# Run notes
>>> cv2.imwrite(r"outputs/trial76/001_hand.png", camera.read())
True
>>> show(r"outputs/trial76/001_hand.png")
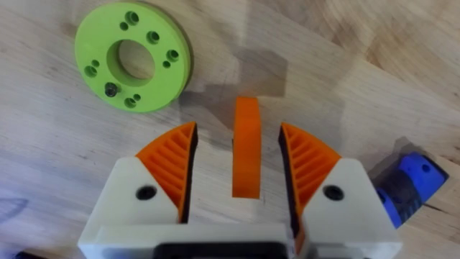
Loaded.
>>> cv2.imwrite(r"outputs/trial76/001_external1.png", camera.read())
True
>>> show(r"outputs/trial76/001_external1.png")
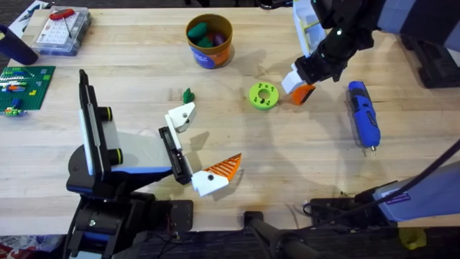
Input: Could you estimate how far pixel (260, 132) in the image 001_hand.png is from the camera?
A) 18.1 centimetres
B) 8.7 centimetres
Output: A) 18.1 centimetres
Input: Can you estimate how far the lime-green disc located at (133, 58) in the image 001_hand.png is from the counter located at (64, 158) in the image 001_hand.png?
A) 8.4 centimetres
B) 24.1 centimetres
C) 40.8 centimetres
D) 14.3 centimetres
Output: D) 14.3 centimetres
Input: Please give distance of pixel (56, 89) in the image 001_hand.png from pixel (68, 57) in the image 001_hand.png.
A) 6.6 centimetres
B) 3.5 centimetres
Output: B) 3.5 centimetres
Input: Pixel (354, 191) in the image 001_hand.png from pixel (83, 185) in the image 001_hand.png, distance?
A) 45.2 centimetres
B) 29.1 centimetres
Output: B) 29.1 centimetres
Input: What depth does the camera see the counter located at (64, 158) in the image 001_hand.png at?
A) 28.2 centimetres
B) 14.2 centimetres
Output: A) 28.2 centimetres
